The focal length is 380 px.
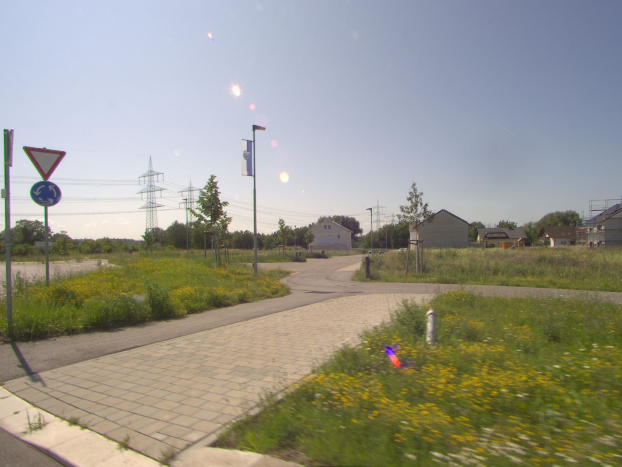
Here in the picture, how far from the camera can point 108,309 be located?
7.11m

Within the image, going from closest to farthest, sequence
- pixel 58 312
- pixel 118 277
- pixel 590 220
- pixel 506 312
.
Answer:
1. pixel 58 312
2. pixel 506 312
3. pixel 118 277
4. pixel 590 220

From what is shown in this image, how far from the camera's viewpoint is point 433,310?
7555 millimetres

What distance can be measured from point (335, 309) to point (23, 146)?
8.16 m

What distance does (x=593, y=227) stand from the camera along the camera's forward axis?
69.5 meters

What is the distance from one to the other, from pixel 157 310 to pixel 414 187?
13405mm

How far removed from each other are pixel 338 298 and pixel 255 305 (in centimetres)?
246

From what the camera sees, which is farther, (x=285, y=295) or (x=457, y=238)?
(x=457, y=238)

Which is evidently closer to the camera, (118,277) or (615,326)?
(615,326)

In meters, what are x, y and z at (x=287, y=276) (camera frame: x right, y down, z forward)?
(-1.42, 2.53, 23.47)

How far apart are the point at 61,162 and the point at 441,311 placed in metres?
9.75

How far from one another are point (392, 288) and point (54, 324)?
33.1 feet

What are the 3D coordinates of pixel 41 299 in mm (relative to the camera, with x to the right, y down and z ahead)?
(-5132, 1203, 7555)

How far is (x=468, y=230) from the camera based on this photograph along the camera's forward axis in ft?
251

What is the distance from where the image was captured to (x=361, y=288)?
558 inches

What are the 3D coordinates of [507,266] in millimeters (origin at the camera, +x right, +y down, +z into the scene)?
(12132, 1961, 22869)

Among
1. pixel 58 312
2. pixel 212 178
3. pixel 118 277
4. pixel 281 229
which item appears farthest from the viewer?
pixel 281 229

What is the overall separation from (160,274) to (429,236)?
70.7 m

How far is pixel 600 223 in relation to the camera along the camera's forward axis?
69.4 metres

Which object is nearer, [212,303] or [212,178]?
[212,303]

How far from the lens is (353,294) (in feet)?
39.6

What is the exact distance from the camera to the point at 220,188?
19227 mm

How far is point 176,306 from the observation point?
847cm
